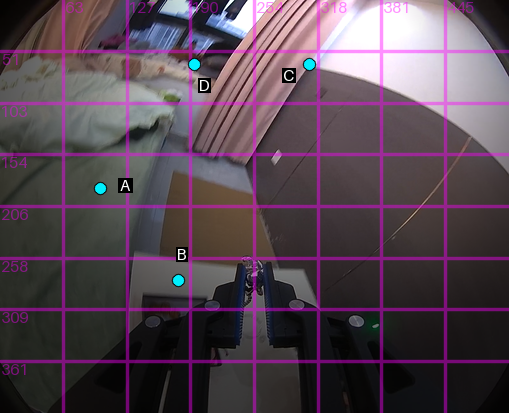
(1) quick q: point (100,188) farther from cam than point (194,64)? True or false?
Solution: false
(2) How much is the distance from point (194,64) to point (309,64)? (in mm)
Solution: 1163
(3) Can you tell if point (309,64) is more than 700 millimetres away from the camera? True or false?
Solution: true
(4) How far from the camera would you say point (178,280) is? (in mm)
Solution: 355
